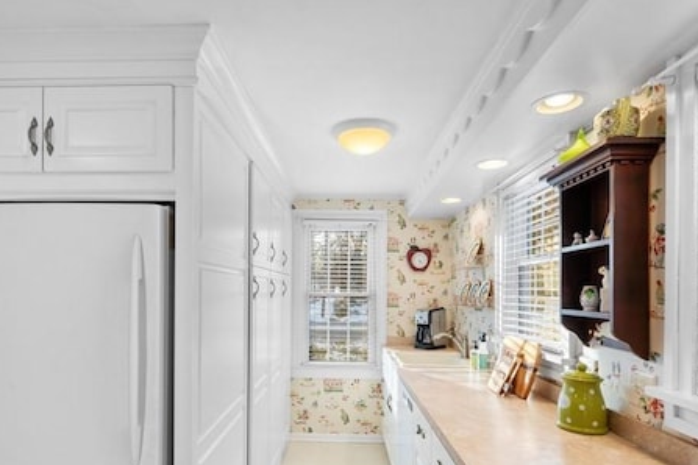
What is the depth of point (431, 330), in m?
3.90
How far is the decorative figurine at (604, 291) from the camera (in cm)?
155.1
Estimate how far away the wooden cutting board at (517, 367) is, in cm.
218.2
